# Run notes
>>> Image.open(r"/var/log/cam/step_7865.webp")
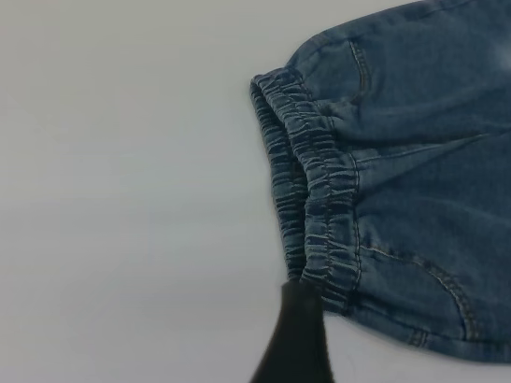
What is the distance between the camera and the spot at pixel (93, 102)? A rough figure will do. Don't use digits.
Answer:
Twenty inches
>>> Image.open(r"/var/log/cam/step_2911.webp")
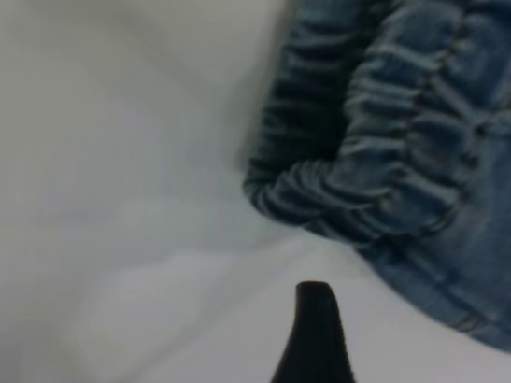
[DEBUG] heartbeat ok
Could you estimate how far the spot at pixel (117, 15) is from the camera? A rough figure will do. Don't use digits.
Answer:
Eight inches
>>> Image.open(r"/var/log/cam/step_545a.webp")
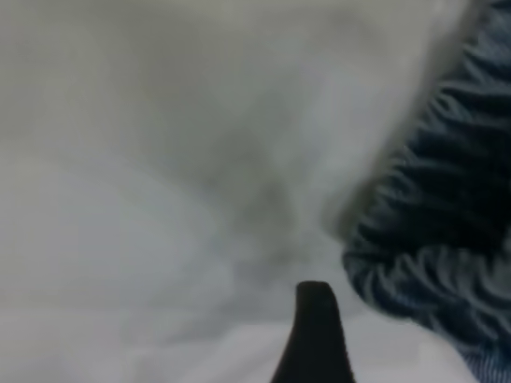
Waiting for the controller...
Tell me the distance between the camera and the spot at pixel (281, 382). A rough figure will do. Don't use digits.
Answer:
Three inches
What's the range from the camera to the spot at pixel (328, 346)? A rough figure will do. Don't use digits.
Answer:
Four inches
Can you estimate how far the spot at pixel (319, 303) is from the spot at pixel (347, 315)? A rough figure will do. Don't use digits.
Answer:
Four inches
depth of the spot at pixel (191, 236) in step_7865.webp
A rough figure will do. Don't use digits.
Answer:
Eighteen inches
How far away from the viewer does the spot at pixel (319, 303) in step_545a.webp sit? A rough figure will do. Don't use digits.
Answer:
Four inches
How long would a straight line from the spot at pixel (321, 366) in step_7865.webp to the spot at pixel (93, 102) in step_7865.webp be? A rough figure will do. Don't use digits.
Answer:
Eighteen inches
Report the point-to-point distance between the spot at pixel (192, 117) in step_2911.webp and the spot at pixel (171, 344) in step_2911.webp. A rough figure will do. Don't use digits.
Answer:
Five inches
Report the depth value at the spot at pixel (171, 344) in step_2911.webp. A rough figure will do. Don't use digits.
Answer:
Eleven inches
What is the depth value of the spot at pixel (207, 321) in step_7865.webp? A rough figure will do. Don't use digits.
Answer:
Seventeen inches
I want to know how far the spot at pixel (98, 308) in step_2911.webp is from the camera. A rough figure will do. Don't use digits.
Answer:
Ten inches
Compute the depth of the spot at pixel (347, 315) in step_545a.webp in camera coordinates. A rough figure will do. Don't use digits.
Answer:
Eight inches
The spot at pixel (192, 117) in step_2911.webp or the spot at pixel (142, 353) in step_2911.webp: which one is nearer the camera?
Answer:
The spot at pixel (192, 117) in step_2911.webp
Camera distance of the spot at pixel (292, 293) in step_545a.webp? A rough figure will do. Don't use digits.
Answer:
Eight inches
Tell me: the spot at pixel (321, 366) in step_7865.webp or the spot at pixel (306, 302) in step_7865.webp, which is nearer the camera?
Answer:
The spot at pixel (321, 366) in step_7865.webp
